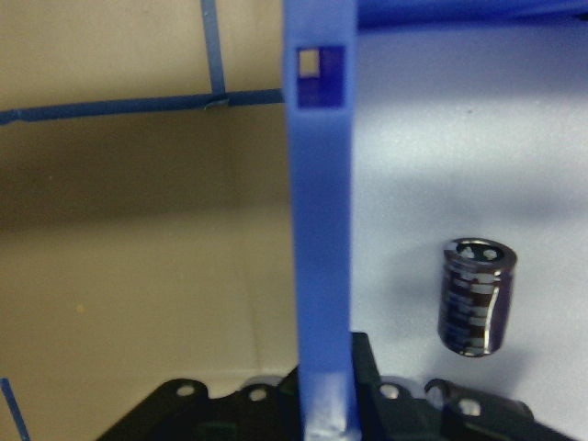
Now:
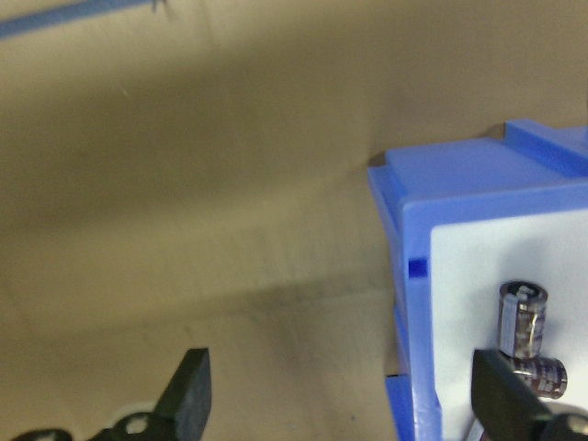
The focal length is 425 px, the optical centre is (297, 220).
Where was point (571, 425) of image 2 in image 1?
on the gripper
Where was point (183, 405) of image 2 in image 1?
on the gripper
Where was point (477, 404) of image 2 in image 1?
on the gripper
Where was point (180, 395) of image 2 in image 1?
on the gripper
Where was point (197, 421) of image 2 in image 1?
on the gripper
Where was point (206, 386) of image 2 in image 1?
on the gripper
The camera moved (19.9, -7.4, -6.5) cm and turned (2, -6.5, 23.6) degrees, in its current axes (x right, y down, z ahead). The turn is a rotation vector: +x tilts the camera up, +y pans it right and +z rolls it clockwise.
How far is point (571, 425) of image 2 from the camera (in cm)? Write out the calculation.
In image 1: it moves with the camera, so can't triangulate
Depth ≈ 9.6 cm
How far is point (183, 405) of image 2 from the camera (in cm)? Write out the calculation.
In image 1: it moves with the camera, so can't triangulate
Depth ≈ 11.3 cm
